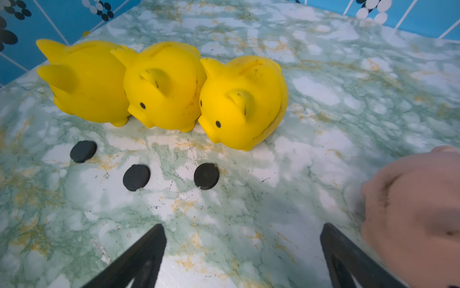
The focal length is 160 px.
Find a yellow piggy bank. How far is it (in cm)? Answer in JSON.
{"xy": [243, 97], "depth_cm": 15.4}
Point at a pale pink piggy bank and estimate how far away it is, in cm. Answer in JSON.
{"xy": [411, 225], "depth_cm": 12.4}
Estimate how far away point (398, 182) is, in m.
0.145
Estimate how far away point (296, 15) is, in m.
0.406
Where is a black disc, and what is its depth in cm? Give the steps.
Pixel: (206, 172)
Opposite edges: (206, 163), (206, 189)
Size in pixels = 189 - 163 = 26 px
Actual size ≈ 3.5 cm
Distance from the camera = focal length · actual size / size in pixels = 160 · 3.5 / 26 = 21.5 cm
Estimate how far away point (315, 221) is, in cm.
19.6
